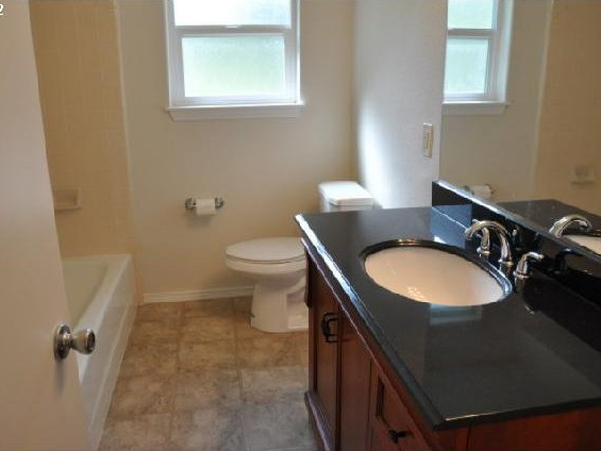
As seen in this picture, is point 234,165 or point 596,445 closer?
point 596,445

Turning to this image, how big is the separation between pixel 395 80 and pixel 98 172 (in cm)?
167

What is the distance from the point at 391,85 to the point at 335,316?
1.35 m

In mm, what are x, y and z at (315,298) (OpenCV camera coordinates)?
(51, 249, 1879)

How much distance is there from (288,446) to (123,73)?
6.81 ft

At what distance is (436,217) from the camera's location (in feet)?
6.35

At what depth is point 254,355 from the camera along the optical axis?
273 cm

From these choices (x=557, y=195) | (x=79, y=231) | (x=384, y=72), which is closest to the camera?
(x=557, y=195)

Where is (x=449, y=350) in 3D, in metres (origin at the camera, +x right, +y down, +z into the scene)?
(0.28, 0.23, 1.02)

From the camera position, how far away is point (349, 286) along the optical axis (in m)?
1.30

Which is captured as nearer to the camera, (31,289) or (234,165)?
(31,289)

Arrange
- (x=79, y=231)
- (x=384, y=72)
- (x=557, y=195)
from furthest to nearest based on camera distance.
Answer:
(x=79, y=231) → (x=384, y=72) → (x=557, y=195)

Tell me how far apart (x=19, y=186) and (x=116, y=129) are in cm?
219

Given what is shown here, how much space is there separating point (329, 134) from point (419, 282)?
179cm

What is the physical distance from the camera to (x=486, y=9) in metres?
1.69

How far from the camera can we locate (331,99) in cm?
321

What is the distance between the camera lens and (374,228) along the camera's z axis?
1774mm

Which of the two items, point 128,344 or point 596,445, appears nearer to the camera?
point 596,445

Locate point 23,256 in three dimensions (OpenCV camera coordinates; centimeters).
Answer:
(-46, 5, 90)

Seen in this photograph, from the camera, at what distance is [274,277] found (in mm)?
2813

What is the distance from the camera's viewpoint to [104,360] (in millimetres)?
2337

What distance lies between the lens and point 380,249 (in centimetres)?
163

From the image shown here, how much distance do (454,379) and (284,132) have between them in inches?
96.4
